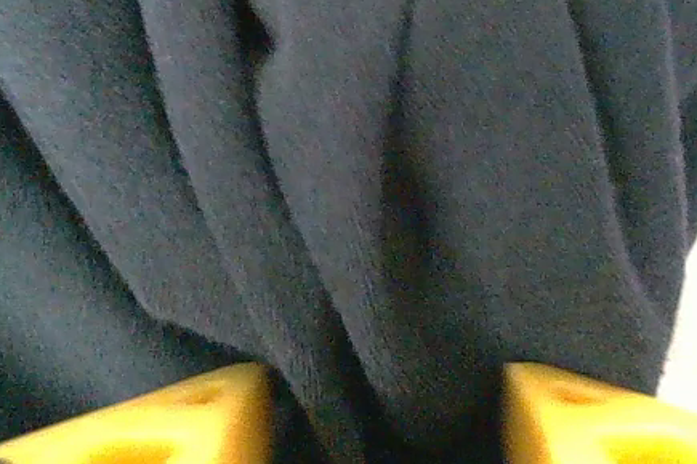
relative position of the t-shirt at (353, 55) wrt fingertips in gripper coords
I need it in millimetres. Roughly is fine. Left 4 mm, up 51 mm, forward 2 mm.
